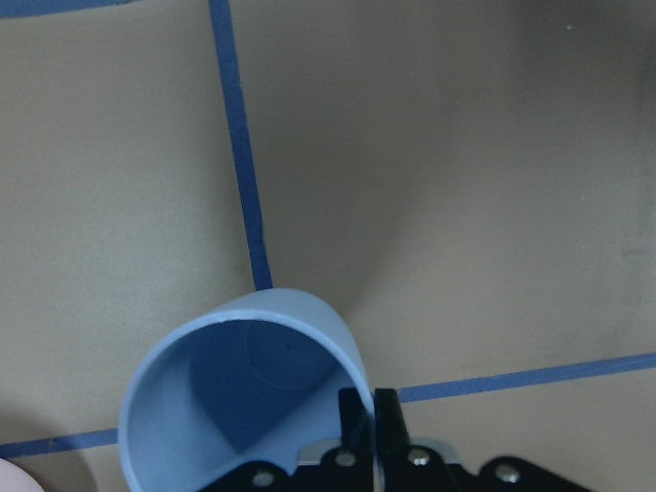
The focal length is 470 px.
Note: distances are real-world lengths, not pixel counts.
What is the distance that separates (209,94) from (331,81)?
6.2 cm

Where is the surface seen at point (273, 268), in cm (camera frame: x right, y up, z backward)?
(-3.2, -1.2, -25.9)

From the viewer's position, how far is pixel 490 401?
0.280m

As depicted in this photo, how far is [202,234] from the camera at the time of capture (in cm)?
25.4

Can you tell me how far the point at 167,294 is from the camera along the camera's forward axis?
26.1cm

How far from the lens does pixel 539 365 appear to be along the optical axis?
27.6 cm

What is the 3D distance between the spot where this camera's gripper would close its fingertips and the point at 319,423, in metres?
0.054

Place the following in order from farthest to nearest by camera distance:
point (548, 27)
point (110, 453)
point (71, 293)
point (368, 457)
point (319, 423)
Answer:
point (110, 453) → point (71, 293) → point (548, 27) → point (319, 423) → point (368, 457)

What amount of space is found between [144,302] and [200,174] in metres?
0.078

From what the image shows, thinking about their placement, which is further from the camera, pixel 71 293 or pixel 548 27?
pixel 71 293

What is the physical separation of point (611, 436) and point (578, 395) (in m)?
0.037

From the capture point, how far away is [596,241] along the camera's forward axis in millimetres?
261

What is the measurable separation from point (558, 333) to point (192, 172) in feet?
0.730

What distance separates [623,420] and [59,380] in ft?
1.094

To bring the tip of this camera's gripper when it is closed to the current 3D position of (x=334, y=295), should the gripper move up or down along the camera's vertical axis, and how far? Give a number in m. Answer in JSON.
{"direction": "up", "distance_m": 0.030}

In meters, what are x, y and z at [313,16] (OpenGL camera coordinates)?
(-0.010, 0.112, -0.233)

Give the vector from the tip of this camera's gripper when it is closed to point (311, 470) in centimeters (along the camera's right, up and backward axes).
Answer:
(-1.7, 0.3, 4.5)

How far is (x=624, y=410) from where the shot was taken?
0.284 meters

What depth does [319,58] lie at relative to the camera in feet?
0.777

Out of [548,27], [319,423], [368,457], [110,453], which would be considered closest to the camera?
[368,457]

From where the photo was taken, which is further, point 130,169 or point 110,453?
point 110,453

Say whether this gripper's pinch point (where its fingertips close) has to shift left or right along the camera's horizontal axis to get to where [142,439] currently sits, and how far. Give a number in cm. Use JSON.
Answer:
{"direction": "left", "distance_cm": 7.4}

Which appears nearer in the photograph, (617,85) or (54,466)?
(617,85)

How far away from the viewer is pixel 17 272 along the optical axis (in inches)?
10.10

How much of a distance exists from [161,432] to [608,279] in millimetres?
241

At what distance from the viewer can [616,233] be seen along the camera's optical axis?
260 millimetres

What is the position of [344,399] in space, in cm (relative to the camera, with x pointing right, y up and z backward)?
(0.4, -4.9, -15.0)
